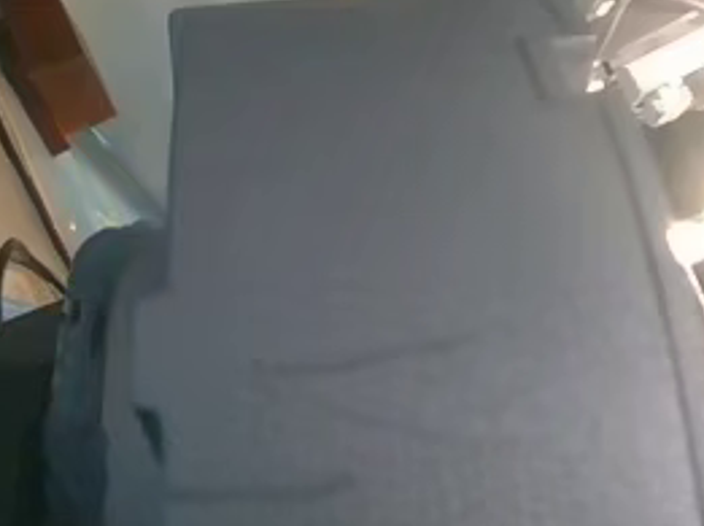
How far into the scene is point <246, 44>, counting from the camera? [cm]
7.6
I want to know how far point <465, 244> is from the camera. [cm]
6.8
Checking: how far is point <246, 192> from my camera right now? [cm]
6.9
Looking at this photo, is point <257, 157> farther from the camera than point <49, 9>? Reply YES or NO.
NO
